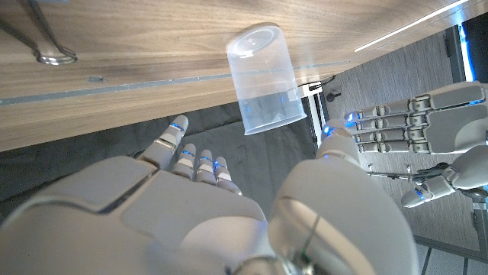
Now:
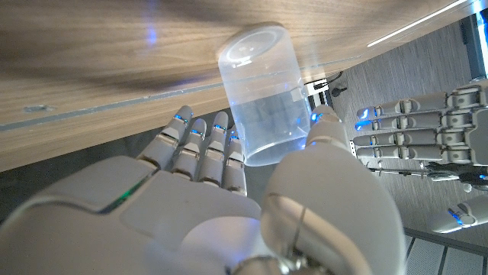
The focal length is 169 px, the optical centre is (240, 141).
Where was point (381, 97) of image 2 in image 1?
[372, 103]
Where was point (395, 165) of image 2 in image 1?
[384, 168]
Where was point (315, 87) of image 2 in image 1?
[310, 88]
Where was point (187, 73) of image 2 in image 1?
[207, 61]
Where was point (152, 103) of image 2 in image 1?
[172, 87]
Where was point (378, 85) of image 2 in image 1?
[370, 92]
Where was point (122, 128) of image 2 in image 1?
[139, 112]
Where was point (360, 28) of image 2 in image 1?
[345, 34]
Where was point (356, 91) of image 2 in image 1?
[349, 97]
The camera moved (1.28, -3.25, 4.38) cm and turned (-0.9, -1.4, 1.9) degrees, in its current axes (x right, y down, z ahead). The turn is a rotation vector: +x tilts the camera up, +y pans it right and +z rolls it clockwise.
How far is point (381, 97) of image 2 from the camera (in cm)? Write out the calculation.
In image 1: (372, 103)
Lens distortion: small
Corrected for the turn = (372, 103) rotated by (0.9, 1.4, -1.9) degrees = (378, 95)
Shift in x = 378 - 381 = -3 px, too small to triangulate
Depth by eye ≈ 144.0 cm
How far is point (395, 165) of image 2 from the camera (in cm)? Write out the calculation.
In image 1: (384, 168)
Lens distortion: small
Corrected for the turn = (384, 168) rotated by (0.9, 1.4, -1.9) degrees = (392, 161)
Shift in y = 161 - 165 = -4 px, too small to triangulate
Depth by eye ≈ 146.2 cm
